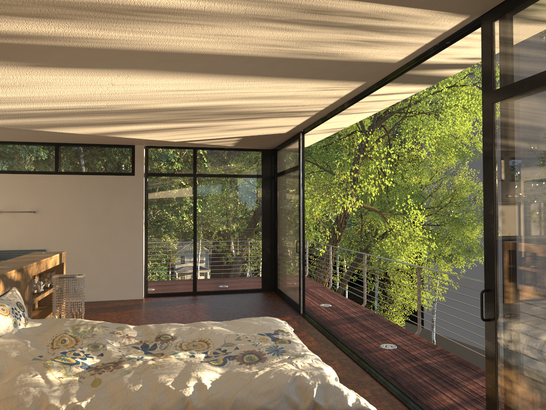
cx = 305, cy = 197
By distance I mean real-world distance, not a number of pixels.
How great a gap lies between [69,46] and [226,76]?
41.8 inches

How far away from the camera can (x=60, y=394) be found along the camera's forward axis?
2.10 metres

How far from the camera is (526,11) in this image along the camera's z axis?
2.25 meters

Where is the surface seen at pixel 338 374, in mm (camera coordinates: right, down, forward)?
(283, 1526, 4078)

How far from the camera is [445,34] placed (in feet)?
9.31

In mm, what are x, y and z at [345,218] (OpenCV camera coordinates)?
(1010, 511, 11970)

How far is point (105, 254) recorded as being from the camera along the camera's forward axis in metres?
7.45

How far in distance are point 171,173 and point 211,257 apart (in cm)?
155

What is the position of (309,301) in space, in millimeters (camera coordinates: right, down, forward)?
(53, 1599, 7256)

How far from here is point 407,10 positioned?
7.60 feet

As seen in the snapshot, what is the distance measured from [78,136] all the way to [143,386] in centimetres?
347

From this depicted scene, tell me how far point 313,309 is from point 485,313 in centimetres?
437

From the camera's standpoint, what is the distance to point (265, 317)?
3592mm

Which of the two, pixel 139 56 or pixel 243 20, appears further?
pixel 139 56

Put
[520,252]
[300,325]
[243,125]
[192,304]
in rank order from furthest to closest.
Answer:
[192,304] > [300,325] > [243,125] > [520,252]

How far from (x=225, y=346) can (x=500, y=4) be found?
2.50 m

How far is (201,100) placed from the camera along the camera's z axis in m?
3.58

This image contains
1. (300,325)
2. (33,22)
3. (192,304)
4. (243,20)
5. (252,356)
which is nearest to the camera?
(33,22)

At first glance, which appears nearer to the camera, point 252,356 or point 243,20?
point 243,20

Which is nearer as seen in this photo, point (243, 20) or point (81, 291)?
point (243, 20)

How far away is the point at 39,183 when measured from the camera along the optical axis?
723 cm

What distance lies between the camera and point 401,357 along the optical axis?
4517 mm

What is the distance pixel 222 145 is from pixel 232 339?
405 centimetres
